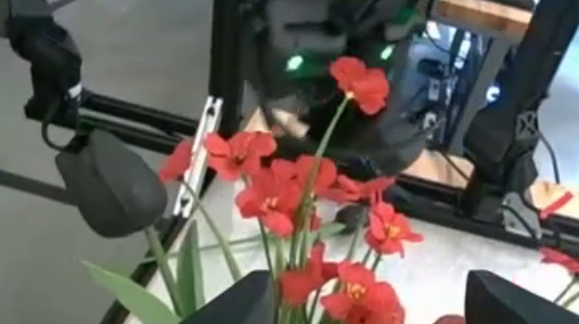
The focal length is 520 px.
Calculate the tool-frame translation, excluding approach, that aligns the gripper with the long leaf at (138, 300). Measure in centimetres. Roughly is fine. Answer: left by 11 centimetres and down by 7 centimetres
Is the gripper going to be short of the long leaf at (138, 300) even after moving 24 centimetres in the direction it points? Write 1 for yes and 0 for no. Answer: 0
